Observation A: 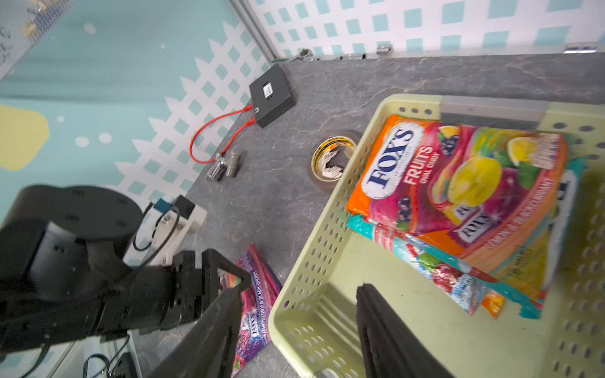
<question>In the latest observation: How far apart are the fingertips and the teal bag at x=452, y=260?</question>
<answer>The gap from the gripper tips to the teal bag at x=452, y=260 is around 159 mm.</answer>
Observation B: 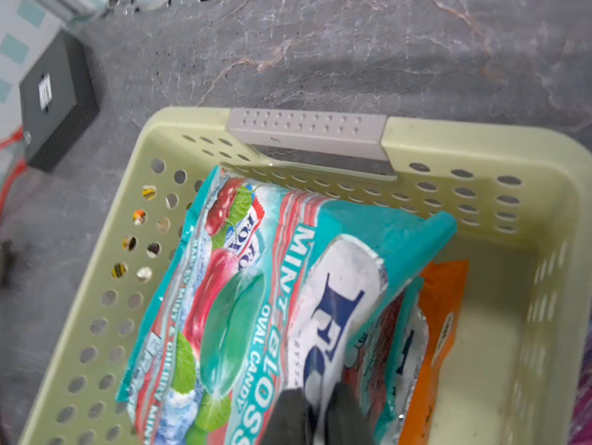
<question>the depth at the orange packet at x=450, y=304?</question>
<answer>As far as I can tell, the orange packet at x=450, y=304 is 169 mm from the camera.</answer>
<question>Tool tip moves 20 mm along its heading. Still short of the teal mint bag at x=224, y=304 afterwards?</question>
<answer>Yes</answer>
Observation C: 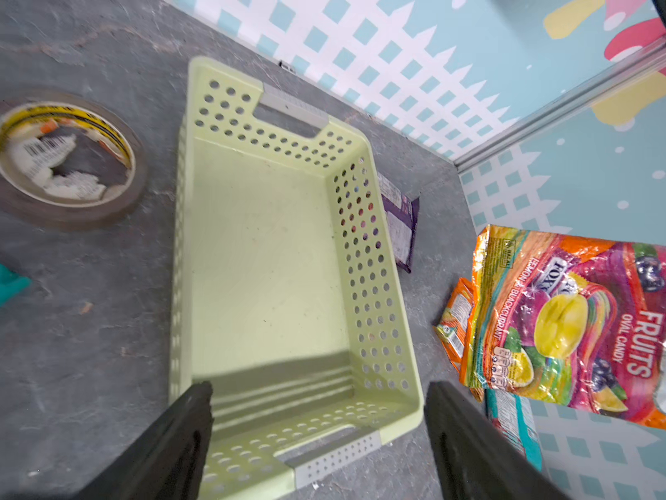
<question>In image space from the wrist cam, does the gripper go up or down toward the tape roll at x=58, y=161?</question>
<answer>For pointing at the tape roll at x=58, y=161, the required shift in the wrist image is up.</answer>
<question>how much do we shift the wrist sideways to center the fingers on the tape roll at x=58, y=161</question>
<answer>I need to move sideways to line up with the tape roll at x=58, y=161, and the move is 187 mm left.</answer>
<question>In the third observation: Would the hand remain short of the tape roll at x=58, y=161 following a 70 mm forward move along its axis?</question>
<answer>Yes</answer>
